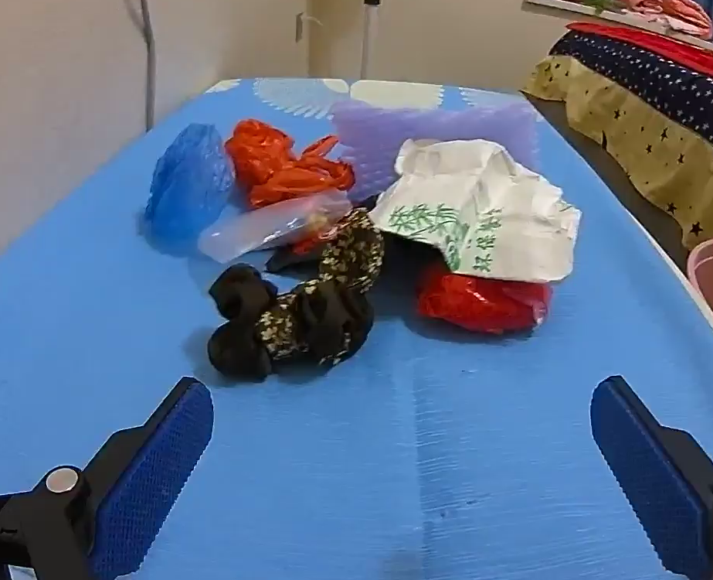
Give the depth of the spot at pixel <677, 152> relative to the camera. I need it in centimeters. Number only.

58.0

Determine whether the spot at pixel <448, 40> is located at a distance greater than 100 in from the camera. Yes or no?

No.

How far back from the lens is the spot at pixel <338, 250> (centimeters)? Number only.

25.2

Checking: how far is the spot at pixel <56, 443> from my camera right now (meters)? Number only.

0.173

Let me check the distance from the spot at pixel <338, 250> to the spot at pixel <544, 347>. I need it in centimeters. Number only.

12.1

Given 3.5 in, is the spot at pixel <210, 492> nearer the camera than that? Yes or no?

No.

